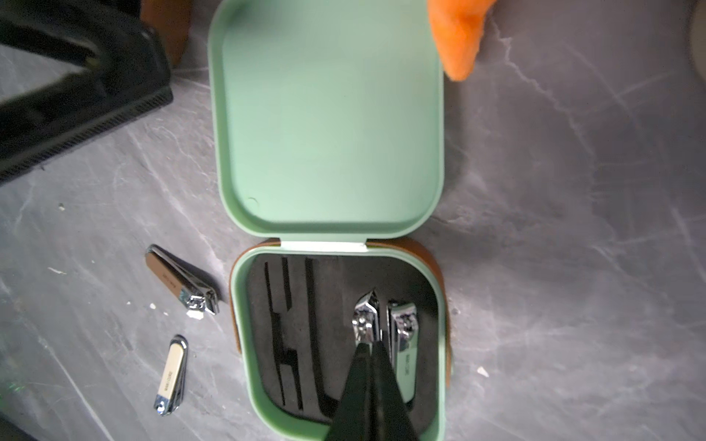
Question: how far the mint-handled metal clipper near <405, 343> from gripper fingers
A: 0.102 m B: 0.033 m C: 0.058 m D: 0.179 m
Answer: B

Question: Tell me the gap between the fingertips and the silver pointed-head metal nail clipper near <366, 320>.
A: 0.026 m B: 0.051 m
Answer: A

